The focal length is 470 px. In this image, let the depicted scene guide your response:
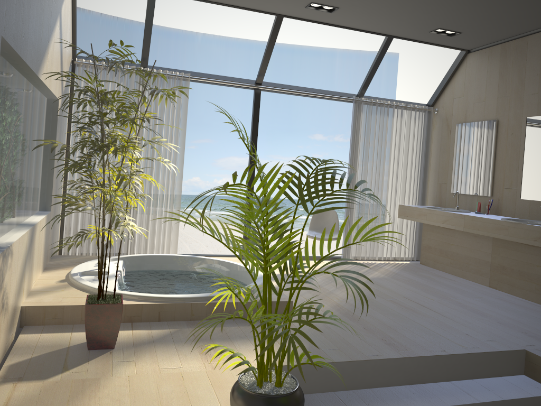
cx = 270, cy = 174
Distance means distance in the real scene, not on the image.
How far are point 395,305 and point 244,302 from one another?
2.66 m

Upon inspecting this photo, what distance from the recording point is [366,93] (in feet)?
53.5

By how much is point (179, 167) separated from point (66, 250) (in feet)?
4.81

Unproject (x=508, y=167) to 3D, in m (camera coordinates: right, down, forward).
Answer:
(2.60, -0.08, 5.10)

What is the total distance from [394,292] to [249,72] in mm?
12561

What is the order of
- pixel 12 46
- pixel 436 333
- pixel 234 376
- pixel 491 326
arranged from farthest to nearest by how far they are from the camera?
pixel 491 326, pixel 436 333, pixel 234 376, pixel 12 46

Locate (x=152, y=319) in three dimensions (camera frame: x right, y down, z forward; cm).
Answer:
(-80, 98, 316)

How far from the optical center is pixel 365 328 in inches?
132

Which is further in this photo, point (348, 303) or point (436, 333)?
point (348, 303)

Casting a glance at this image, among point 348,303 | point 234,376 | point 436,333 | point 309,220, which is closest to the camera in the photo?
point 234,376

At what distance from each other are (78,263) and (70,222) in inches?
32.9

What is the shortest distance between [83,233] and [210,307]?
3.56ft

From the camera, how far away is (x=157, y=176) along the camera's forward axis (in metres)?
5.17

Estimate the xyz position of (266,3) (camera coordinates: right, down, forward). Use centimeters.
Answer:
(-4, -172, 471)

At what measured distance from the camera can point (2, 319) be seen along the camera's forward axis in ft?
7.81

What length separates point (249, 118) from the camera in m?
16.1

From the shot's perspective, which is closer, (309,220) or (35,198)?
(35,198)

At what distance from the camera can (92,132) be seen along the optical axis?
2609 millimetres

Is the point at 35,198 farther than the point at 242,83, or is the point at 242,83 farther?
the point at 242,83

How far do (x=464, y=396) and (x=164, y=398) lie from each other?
178cm

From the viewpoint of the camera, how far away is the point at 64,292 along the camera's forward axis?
129 inches

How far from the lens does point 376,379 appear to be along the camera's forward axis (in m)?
2.80

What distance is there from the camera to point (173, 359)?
8.48 ft
